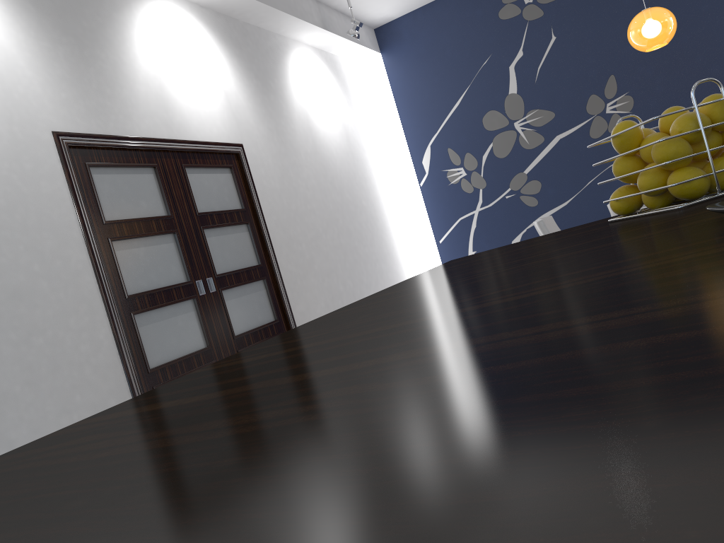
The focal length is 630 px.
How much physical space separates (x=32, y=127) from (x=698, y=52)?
19.5 ft

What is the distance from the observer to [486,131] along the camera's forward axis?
7.12 metres

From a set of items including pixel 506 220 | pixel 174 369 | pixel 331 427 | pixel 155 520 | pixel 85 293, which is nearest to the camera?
pixel 155 520

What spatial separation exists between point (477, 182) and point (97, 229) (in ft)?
15.4

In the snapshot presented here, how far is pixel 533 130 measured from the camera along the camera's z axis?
272 inches

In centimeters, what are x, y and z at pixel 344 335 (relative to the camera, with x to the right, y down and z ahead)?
(-2, 6, 57)

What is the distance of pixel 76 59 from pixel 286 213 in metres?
2.08

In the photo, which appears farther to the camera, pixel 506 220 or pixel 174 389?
pixel 506 220

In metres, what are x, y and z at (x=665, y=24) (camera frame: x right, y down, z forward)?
(2.31, -1.88, 4.78)

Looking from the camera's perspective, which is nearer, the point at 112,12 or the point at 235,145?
the point at 112,12

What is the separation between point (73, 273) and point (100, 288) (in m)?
0.17

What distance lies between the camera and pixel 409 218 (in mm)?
7844

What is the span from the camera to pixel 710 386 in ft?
0.59

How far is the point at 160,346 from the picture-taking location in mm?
3792

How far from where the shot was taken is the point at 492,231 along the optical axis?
725cm

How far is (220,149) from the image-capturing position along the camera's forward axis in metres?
4.73

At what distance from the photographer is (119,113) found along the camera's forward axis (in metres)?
3.92

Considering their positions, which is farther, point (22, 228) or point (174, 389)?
point (22, 228)

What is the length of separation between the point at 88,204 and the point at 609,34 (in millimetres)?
5421

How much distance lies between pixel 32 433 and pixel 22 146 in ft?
4.80

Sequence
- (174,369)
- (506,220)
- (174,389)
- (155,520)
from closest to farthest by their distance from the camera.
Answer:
(155,520), (174,389), (174,369), (506,220)

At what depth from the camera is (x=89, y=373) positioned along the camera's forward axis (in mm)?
3269

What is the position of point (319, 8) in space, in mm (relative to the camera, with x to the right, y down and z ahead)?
(-420, -2624, 6265)
